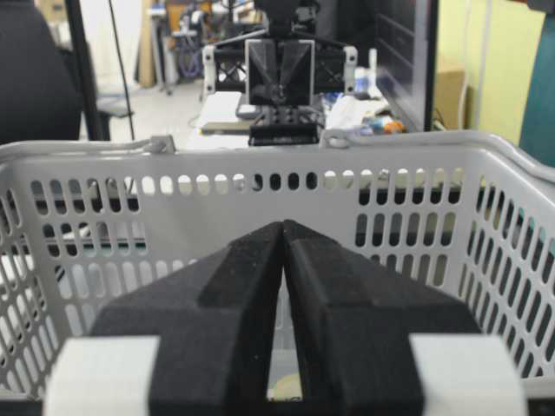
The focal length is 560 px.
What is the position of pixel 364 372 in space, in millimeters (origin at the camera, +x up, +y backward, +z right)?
(-22, -76, 12)

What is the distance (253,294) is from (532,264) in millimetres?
307

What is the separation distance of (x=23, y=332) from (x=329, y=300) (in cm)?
37.1

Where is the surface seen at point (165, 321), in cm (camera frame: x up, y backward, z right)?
(-1.7, -8.2, -1.6)

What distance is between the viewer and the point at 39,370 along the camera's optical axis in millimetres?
412

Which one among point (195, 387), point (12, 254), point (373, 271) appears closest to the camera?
point (195, 387)

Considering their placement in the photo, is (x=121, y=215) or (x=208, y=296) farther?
(x=121, y=215)

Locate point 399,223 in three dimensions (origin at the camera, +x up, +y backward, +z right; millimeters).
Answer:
(-12, -449, 97)

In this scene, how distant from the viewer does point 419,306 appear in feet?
0.277

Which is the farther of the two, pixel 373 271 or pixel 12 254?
pixel 12 254

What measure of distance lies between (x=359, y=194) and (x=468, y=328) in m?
0.361

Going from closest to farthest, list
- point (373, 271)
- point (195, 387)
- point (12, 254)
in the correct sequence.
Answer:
point (195, 387), point (373, 271), point (12, 254)

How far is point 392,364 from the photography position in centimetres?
7.6

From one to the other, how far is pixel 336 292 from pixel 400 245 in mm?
367

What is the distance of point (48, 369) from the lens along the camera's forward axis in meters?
0.425

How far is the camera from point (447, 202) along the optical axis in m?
0.436

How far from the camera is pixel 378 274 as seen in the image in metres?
0.100

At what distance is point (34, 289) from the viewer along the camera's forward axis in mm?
425

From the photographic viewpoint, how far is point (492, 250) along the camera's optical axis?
404 millimetres

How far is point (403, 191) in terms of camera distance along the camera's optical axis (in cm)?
43.9

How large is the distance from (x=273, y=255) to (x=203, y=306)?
0.040m

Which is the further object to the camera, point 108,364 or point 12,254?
point 12,254

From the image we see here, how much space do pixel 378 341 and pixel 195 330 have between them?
2.6 centimetres
